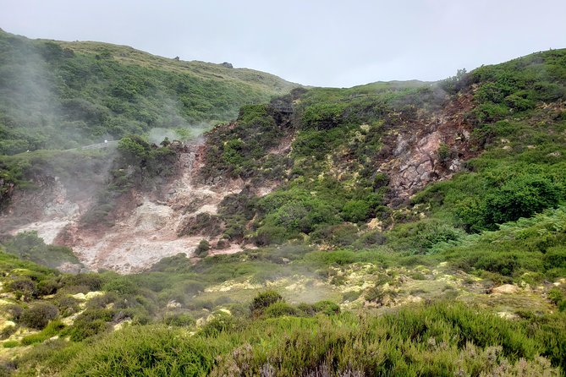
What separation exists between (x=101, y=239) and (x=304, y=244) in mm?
15665

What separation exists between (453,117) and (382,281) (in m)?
18.9

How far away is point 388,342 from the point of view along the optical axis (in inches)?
164

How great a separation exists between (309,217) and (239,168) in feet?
39.9

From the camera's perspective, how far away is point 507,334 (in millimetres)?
4621

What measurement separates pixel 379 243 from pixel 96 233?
2074 centimetres

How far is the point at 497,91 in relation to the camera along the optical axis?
85.1ft

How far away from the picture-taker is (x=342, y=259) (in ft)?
50.6

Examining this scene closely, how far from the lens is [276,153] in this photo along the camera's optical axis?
34.3m

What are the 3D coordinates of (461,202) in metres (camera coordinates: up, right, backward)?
(-0.71, 9.09, -17.69)

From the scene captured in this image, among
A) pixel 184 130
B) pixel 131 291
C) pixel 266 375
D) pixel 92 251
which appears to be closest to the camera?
pixel 266 375

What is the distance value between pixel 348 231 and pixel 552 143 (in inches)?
474

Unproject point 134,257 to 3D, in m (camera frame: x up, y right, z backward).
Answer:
(-4.53, -9.72, -22.81)

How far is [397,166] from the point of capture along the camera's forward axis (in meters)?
25.2

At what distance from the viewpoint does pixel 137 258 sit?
22.7 metres

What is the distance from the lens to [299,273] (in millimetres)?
14906

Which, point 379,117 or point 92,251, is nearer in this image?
point 92,251

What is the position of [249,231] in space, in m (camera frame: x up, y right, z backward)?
(-2.96, -2.35, -24.11)

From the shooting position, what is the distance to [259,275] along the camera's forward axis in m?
15.1

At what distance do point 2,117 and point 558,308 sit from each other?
166 feet

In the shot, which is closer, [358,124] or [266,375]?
[266,375]

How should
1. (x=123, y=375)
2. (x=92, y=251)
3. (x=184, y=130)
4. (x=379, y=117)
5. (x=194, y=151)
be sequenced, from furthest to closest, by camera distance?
(x=184, y=130) > (x=194, y=151) > (x=379, y=117) > (x=92, y=251) > (x=123, y=375)

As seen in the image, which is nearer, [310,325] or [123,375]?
[123,375]
